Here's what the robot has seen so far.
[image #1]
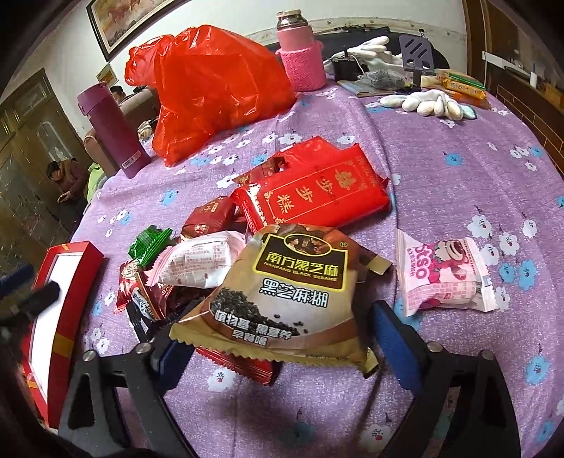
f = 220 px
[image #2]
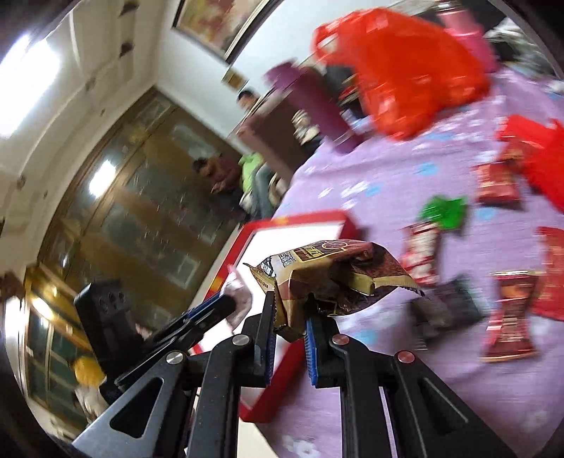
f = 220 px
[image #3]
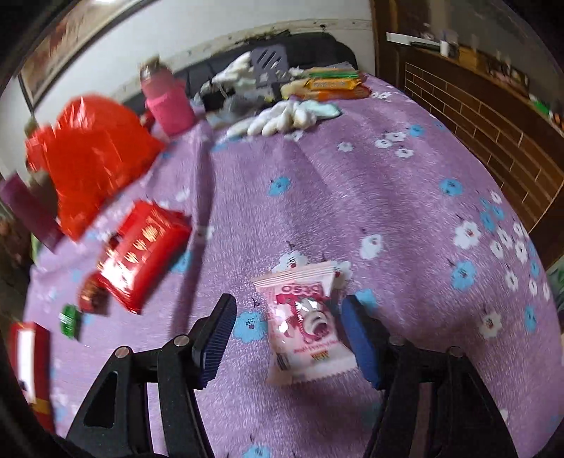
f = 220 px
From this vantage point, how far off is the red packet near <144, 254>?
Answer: approx. 0.169 meters
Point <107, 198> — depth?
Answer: approx. 0.282 meters
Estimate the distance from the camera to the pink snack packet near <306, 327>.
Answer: approx. 0.114 meters
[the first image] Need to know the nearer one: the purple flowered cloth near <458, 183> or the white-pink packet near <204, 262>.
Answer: the white-pink packet
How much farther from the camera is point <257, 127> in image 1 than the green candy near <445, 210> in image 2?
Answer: 0.121 meters
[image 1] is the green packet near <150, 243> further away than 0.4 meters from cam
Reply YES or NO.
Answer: NO
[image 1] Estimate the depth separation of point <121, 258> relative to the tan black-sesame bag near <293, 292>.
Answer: approx. 0.118 meters
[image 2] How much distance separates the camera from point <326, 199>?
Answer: approx. 0.354 meters
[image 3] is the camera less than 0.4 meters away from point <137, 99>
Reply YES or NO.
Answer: NO
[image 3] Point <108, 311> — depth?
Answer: approx. 0.166 meters
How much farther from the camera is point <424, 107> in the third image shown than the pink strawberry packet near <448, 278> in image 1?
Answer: 0.704 meters
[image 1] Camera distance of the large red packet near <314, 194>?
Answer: approx. 0.145 meters
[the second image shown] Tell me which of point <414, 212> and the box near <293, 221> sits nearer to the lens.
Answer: point <414, 212>
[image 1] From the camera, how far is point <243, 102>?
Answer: approx. 0.274 meters
